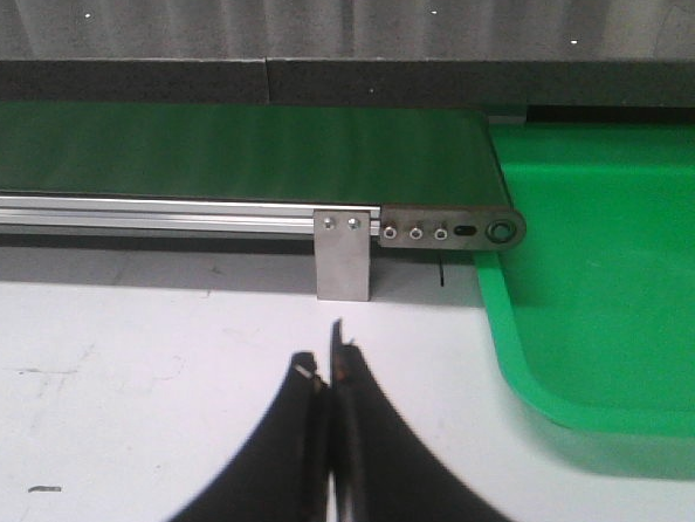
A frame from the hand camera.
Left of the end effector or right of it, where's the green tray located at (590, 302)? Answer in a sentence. With the gripper as reference, the green tray located at (590, 302) sits to the right.
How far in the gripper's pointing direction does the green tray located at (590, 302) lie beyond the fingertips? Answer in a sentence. The remaining forward travel before the fingers are even with the green tray located at (590, 302) is 22.5 cm.
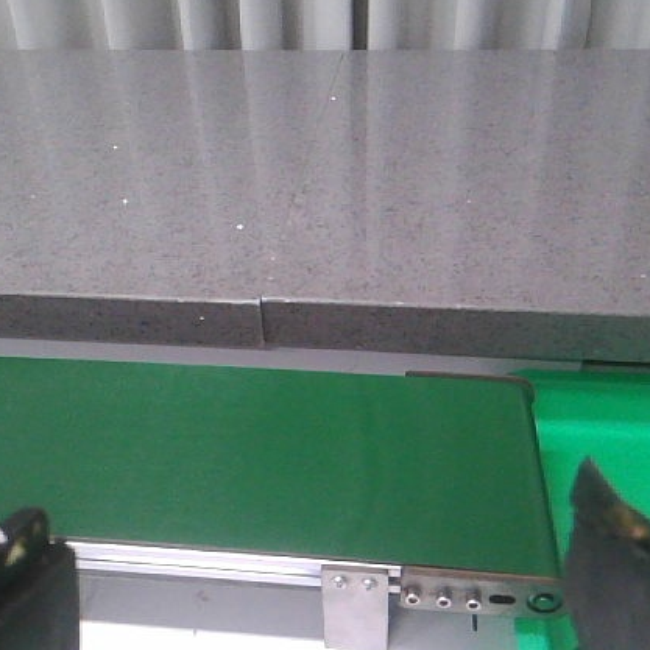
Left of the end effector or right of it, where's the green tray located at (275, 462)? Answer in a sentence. With the gripper as reference, the green tray located at (275, 462) sits to the left.
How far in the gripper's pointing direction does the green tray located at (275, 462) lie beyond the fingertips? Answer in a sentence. The remaining forward travel before the fingers are even with the green tray located at (275, 462) is 28.5 cm.
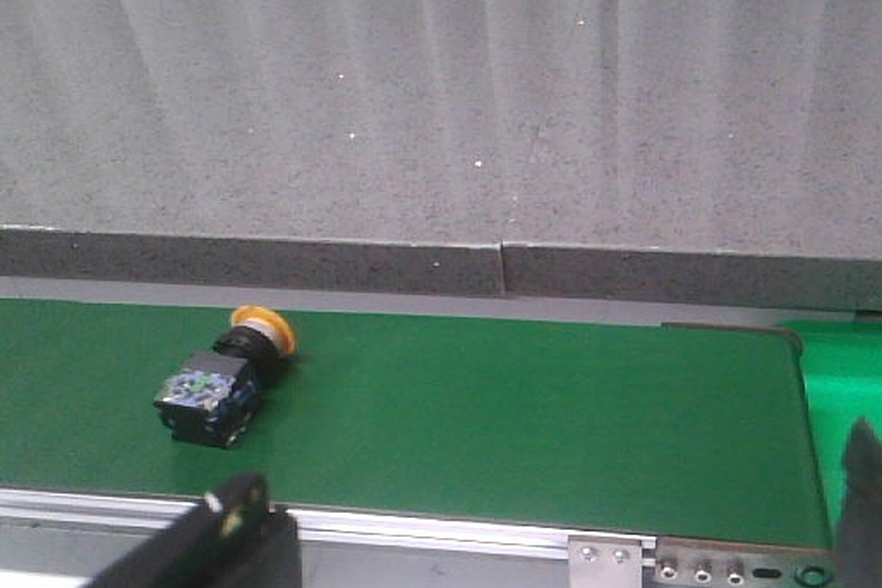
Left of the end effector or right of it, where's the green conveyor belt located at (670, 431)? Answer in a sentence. With the gripper as reference, the green conveyor belt located at (670, 431) sits to the right.
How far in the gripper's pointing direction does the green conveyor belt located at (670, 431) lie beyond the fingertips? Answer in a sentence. The remaining forward travel before the fingers are even with the green conveyor belt located at (670, 431) is 27.7 cm.
